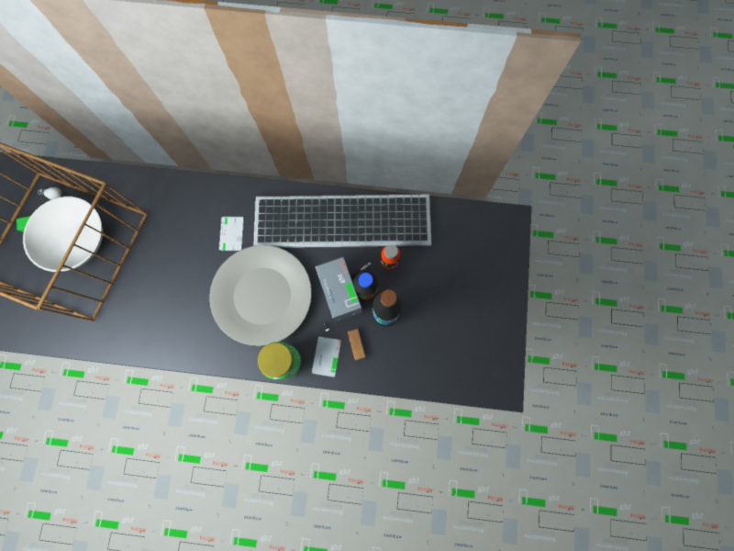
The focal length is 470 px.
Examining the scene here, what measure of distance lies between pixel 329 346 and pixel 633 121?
160.1 centimetres

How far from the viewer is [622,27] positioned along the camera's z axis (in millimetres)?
1998

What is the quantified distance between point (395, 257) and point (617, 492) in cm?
121.6

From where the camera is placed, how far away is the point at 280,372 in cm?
100.3

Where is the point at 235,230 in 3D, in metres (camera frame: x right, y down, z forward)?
(-0.328, -0.113, 1.183)

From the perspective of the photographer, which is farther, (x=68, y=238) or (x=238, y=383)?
(x=238, y=383)

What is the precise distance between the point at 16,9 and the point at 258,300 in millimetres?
875

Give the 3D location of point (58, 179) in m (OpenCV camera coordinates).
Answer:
(-0.788, -0.245, 1.212)

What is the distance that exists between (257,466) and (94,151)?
1338 mm

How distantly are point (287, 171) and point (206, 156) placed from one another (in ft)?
0.985

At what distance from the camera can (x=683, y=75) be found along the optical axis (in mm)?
1944

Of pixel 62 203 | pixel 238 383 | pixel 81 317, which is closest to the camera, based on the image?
pixel 81 317

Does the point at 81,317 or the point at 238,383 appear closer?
the point at 81,317

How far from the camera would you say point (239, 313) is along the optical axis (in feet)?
3.719

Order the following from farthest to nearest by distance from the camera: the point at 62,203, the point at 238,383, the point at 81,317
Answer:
the point at 238,383
the point at 62,203
the point at 81,317

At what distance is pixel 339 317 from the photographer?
1.083 meters

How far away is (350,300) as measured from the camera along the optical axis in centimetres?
106.7

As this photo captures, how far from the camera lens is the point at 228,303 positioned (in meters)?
1.135

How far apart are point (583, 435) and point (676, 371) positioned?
0.414 meters

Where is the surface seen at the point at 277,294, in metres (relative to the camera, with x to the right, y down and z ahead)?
(-0.215, 0.045, 1.142)

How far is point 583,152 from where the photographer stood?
1.876 metres

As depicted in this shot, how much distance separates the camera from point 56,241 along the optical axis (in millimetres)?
1177

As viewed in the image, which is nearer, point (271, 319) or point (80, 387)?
point (271, 319)
